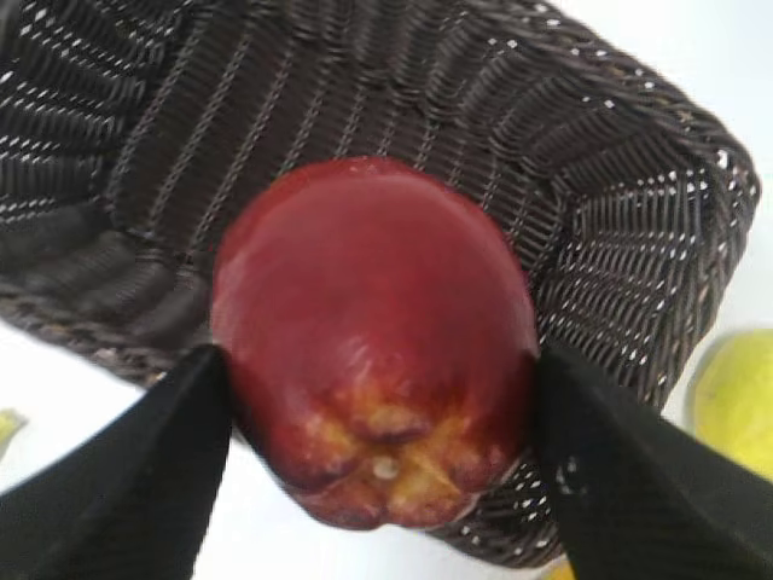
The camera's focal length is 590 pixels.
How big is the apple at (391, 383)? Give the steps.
True span ≈ 7.5 cm
Opposite edges: (324, 163), (435, 525)
Apparent span = √((435 - 324)² + (525 - 163)²) = 379 px
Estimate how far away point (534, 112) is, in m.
0.282
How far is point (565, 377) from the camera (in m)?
0.102
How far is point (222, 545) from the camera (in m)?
0.317
